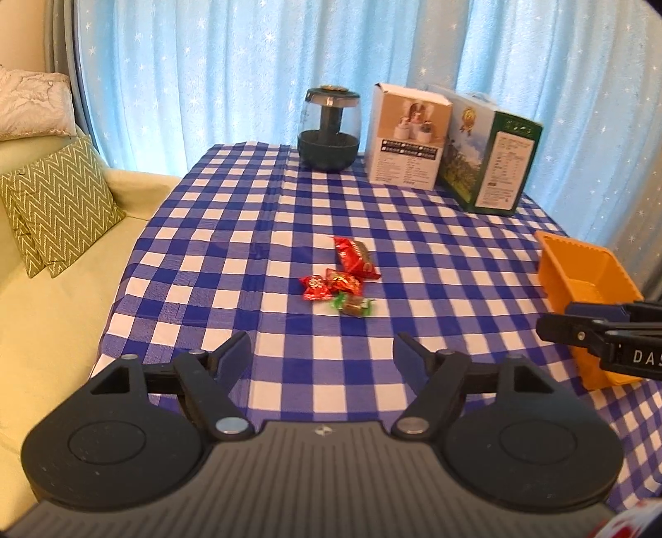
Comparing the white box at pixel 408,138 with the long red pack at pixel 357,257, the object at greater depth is the white box.
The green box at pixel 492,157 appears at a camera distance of forty-six centimetres.
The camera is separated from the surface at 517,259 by forty-three centimetres.
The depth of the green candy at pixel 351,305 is thirty-two centimetres.
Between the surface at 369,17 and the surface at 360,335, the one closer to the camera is the surface at 360,335.
